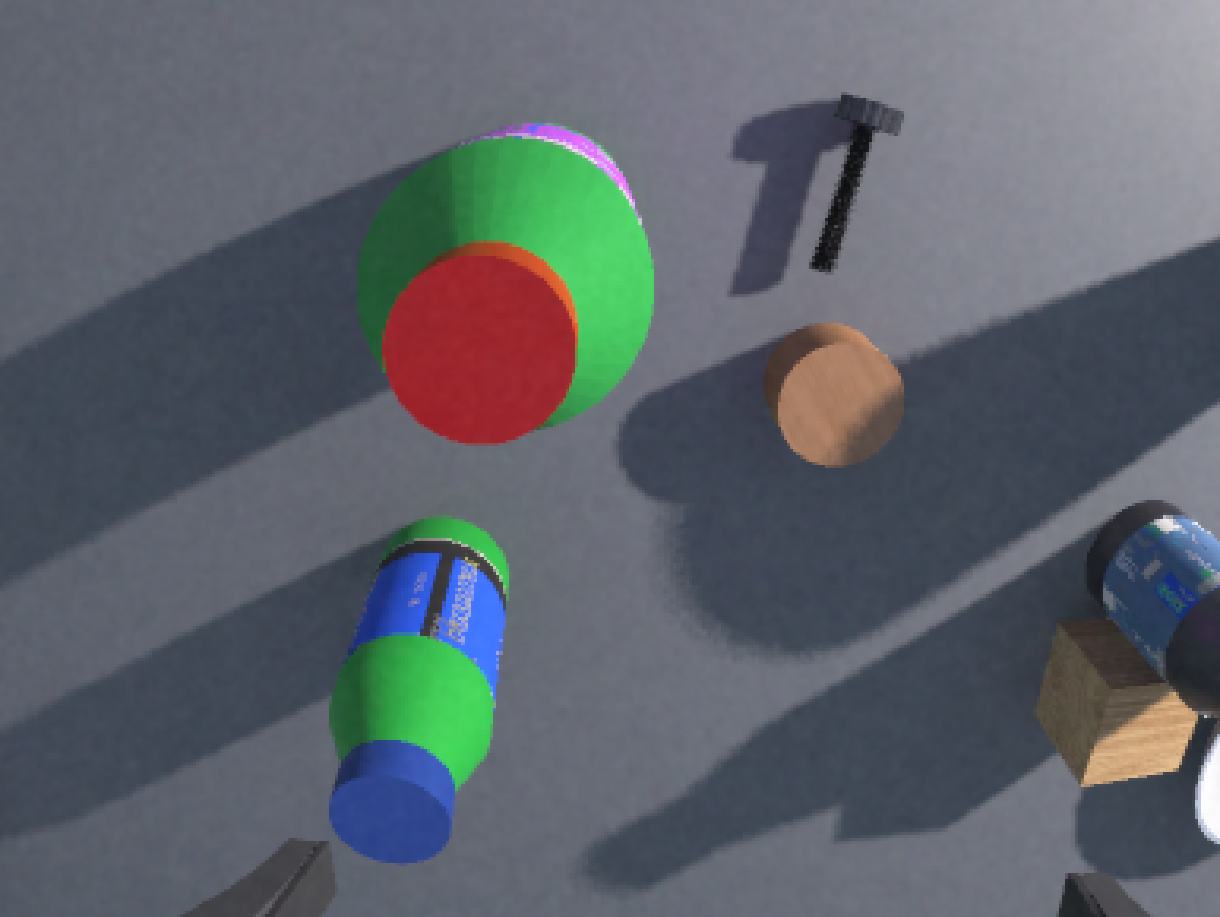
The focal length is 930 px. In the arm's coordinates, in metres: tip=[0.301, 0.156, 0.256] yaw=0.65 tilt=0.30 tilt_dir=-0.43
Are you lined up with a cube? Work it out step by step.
Cube: at (1110, 706)
Spot straight below the gripper: (629, 424)
Gap right in the picture ~ 0.171 m
Gap up in the picture ~ -0.091 m
Picture right, in the arm's axes = (cos(yaw), sin(yaw)) = (cos(0.65), sin(0.65)) = (0.796, 0.605)
Picture up, in the arm's axes = (-sin(yaw), cos(yaw)) = (-0.605, 0.796)
Move = gap right * picture right + gap up * picture up = 0.171 * (0.796, 0.605) + (-0.091) * (-0.605, 0.796) = (0.191, 0.031) m
Target = tip + move = (0.301, 0.156) + (0.191, 0.031) = (0.492, 0.187) m
Distance to move = sqrt(0.191**2 + 0.031**2) = 0.193 m
Lined up (within 0.02 m)? 0.193 >= 0.02, so no
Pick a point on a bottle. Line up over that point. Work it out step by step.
Bottle: at (418, 690)
Spot straight below the gripper: (629, 424)
Gap right in the picture ~ -0.057 m
Gap up in the picture ~ -0.036 m
Picture right, in the arm's axes = (cos(yaw), sin(yaw)) = (cos(0.65), sin(0.65)) = (0.796, 0.605)
Picture up, in the arm's axes = (-sin(yaw), cos(yaw)) = (-0.605, 0.796)
Move = gap right * picture right + gap up * picture up = -0.057 * (0.796, 0.605) + (-0.036) * (-0.605, 0.796) = (-0.024, -0.063) m
Target = tip + move = (0.301, 0.156) + (-0.024, -0.063) = (0.277, 0.093) m
Distance to move = sqrt((-0.024)**2 + (-0.063)**2) = 0.067 m
Already lined up (within 0.02 m)? 0.067 >= 0.02, so no
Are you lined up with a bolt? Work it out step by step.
Bolt: at (851, 166)
Spot straight below the gripper: (629, 424)
Gap right in the picture ~ 0.062 m
Gap up in the picture ~ 0.085 m
Picture right, in the arm's axes = (cos(yaw), sin(yaw)) = (cos(0.65), sin(0.65)) = (0.796, 0.605)
Picture up, in the arm's axes = (-sin(yaw), cos(yaw)) = (-0.605, 0.796)
Move = gap right * picture right + gap up * picture up = 0.062 * (0.796, 0.605) + 0.085 * (-0.605, 0.796) = (-0.002, 0.105) m
Target = tip + move = (0.301, 0.156) + (-0.002, 0.105) = (0.299, 0.261) m
Distance to move = sqrt((-0.002)**2 + 0.105**2) = 0.105 m
Lined up (within 0.02 m)? 0.105 >= 0.02, so no
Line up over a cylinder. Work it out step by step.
Cylinder: at (832, 393)
Spot straight below the gripper: (629, 424)
Gap right in the picture ~ 0.058 m
Gap up in the picture ~ 0.019 m
Picture right, in the arm's axes = (cos(yaw), sin(yaw)) = (cos(0.65), sin(0.65)) = (0.796, 0.605)
Picture up, in the arm's axes = (-sin(yaw), cos(yaw)) = (-0.605, 0.796)
Move = gap right * picture right + gap up * picture up = 0.058 * (0.796, 0.605) + 0.019 * (-0.605, 0.796) = (0.035, 0.050) m
Target = tip + move = (0.301, 0.156) + (0.035, 0.050) = (0.336, 0.206) m
Distance to move = sqrt(0.035**2 + 0.050**2) = 0.061 m
Already lined up (within 0.02 m)? 0.061 >= 0.02, so no
